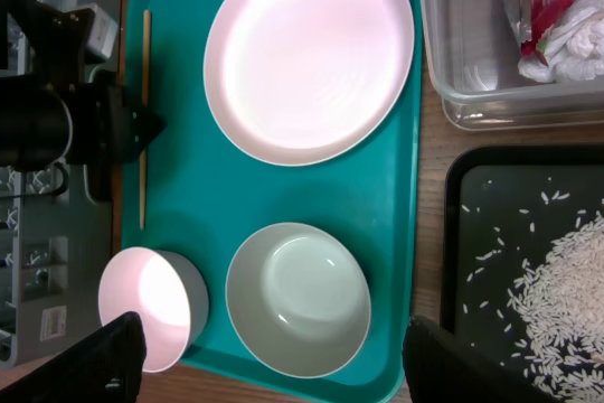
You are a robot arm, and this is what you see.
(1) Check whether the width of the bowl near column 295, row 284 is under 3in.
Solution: no
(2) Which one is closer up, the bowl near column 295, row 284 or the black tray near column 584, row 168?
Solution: black tray
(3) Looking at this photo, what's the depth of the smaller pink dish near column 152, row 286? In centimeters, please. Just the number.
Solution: 38.7
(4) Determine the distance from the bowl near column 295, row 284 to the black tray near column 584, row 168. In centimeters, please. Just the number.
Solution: 22.5
